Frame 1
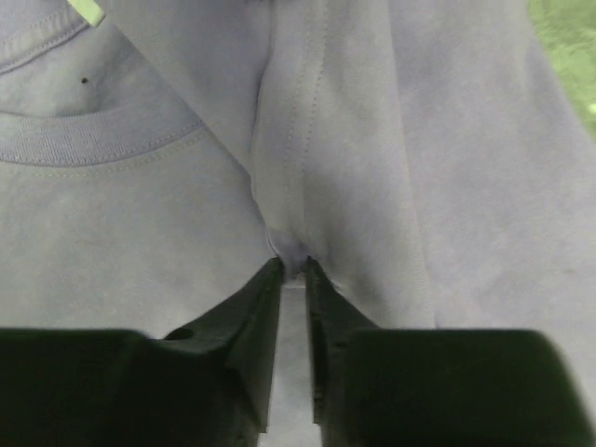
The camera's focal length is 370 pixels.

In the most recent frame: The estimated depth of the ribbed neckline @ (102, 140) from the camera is 152mm.
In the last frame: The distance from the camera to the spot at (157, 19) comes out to 126mm.
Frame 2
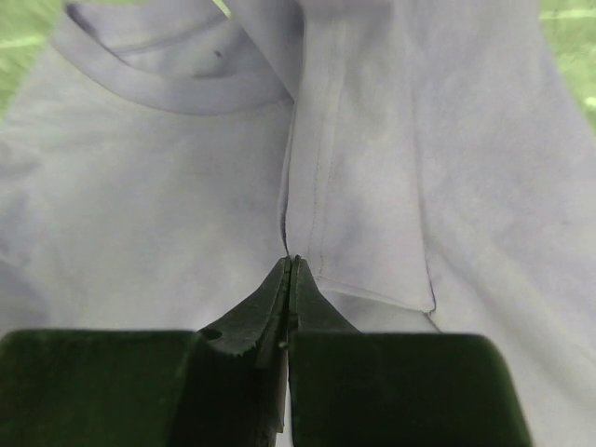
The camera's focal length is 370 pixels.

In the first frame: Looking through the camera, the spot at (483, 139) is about 144mm away.
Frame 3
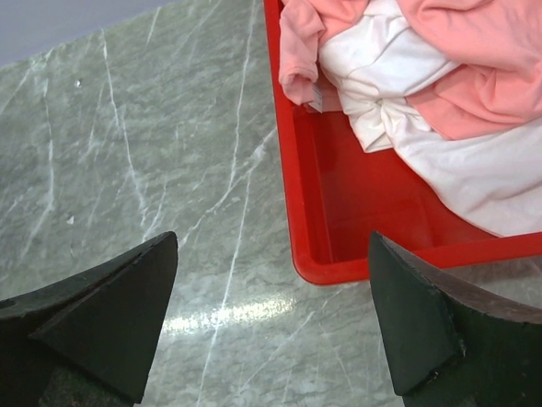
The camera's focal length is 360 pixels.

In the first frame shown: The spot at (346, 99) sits 121mm from the camera.
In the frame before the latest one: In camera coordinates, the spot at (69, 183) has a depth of 221mm.
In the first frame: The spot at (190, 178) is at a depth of 153mm.
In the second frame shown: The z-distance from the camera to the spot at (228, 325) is 80mm.
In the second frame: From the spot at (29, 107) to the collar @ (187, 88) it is 99mm.
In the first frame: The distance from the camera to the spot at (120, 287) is 164mm.
